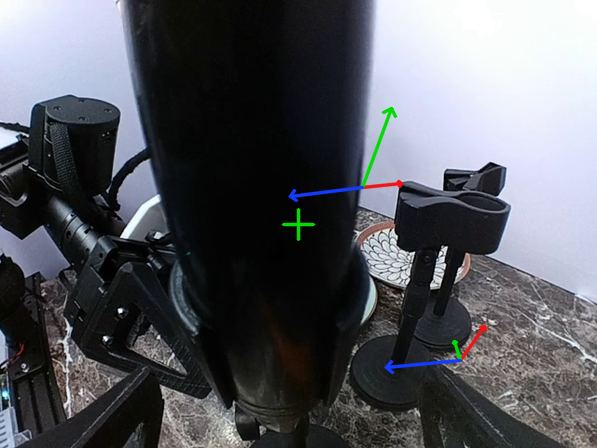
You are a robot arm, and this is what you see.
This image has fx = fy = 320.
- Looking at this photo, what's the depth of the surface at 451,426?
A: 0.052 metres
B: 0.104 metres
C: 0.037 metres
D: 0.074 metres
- D: 0.074 metres
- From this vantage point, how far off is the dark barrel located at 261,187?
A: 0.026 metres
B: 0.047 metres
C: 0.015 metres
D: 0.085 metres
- B: 0.047 metres
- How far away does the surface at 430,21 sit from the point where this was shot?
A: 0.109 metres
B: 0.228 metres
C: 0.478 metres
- C: 0.478 metres
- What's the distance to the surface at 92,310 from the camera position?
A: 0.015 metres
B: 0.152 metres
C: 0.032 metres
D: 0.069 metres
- B: 0.152 metres
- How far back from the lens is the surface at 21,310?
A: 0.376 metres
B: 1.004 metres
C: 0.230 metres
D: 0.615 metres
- A: 0.376 metres
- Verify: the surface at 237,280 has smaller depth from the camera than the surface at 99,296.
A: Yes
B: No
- A: Yes
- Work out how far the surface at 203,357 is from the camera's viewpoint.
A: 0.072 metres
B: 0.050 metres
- A: 0.072 metres
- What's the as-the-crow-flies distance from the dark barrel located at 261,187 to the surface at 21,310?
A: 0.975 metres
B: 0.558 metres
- B: 0.558 metres
